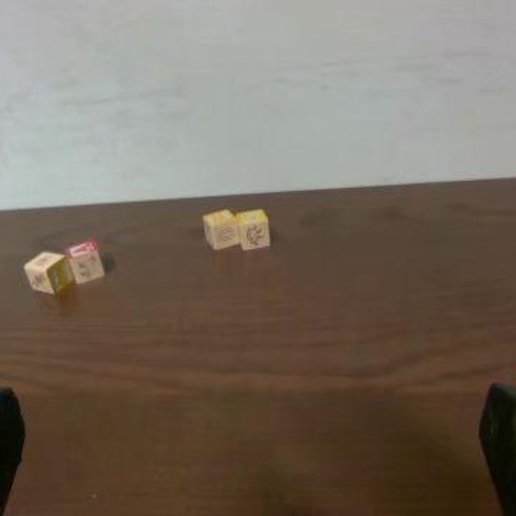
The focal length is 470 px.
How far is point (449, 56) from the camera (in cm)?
50.5
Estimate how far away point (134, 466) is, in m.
0.28
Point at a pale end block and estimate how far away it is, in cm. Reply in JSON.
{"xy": [220, 222], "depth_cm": 48.3}
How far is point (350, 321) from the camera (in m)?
0.37
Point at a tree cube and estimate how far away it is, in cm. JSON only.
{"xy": [48, 270], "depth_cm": 44.1}
